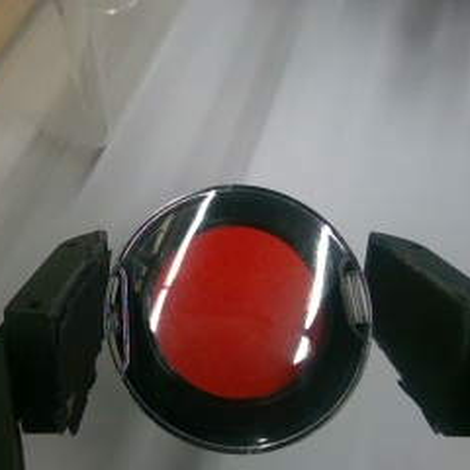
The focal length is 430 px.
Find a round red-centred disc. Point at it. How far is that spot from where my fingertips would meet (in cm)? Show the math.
Where the fingertips would meet: pixel (238, 259), depth ≈ 11.2 cm
Round red-centred disc: pixel (235, 322), depth ≈ 8.3 cm
Ahead = object depth - fingertip depth = 8.3 - 11.2 = -2.9 cm
Right of the fingertips ≈ -0.3 cm
Down from the fingertips ≈ 1.1 cm
Straight-line distance = √(ahead² + right² + down²) = √((-2.9)² + (-0.3)² + 1.1²) = 3.1 cm
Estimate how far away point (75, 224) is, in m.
0.18
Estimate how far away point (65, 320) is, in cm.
7.0
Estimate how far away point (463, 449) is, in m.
0.15
